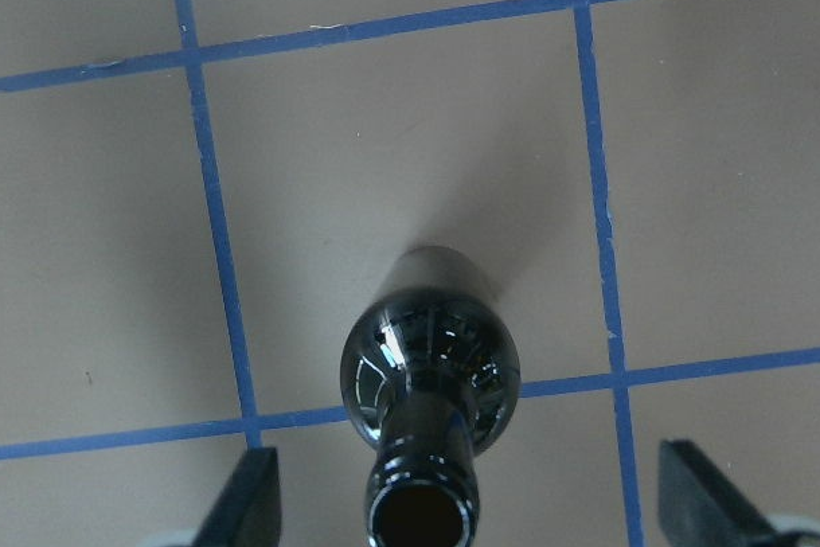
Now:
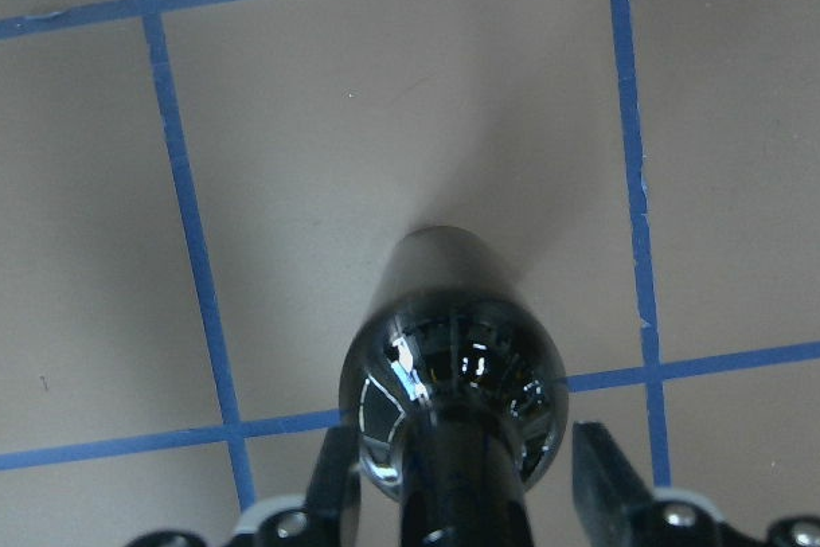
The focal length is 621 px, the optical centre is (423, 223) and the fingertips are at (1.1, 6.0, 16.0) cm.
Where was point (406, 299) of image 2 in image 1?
[394, 295]
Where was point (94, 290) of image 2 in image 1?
[135, 298]
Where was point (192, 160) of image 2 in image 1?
[224, 187]
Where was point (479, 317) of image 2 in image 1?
[452, 312]
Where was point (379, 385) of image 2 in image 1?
[371, 360]
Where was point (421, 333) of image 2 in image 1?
[404, 322]
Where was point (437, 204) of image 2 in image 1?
[431, 228]
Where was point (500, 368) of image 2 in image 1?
[465, 352]
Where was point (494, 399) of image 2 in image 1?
[459, 370]
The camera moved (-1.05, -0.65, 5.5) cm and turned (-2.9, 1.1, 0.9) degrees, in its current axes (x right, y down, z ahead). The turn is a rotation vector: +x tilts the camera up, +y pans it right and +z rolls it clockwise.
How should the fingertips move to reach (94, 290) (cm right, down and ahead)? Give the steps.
Match in image 1: (135, 298)
Lens distortion: small
Corrected for the turn = (135, 298) rotated by (2.9, -1.1, -0.9) degrees = (123, 271)
Disparity in x = 123 - 94 = 29 px
Pixels from centre = 123 - 423 = -300 px
Depth = (focal length * move right - pixels from centre * move ahead) / disparity = (621 * (-1.05) - (-300) * 5.5) / 29 = (-652.05 - (-1650)) / 29 = 997.95 / 29 = 34.4 cm
Right of the camera = (x - centre x) * depth / focal length = (94 - 423) * 34.4 / 621 = -18.2 cm
Down from the camera = (y - centre y) * depth / focal length = (290 - 223) * 34.4 / 621 = 3.7 cm
Offset = (right, down, depth) - fingertips = (-18.2, 3.7, 34.4) - (1.1, 6.0, 16.0) = (-19.3, -2.3, 18.4) cm
If I closed now, would that point be between the fingertips? no
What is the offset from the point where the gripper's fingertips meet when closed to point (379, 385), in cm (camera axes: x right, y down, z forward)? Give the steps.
Match in image 1: (371, 360)
Lens distortion: small
Corrected for the turn = (371, 360) rotated by (2.9, -1.1, -0.9) degrees = (361, 328)
Disparity in y = 328 - 385 = -57 px
Pixels from centre = 328 - 223 = 105 px
Depth = (focal length * move down - pixels from centre * move ahead) / disparity = (621 * (-0.65) - 105 * 5.5) / (-57) = (-403.65 - 577.5) / (-57) = -981.15 / (-57) = 17.2 cm
Right of the camera = (x - centre x) * depth / focal length = (379 - 423) * 17.2 / 621 = -1.2 cm
Down from the camera = (y - centre y) * depth / focal length = (385 - 223) * 17.2 / 621 = 4.5 cm
Offset = (right, down, depth) - fingertips = (-1.2, 4.5, 17.2) - (1.1, 6.0, 16.0) = (-2.3, -1.5, 1.2) cm
If I closed now, would that point be between the fingertips? maybe
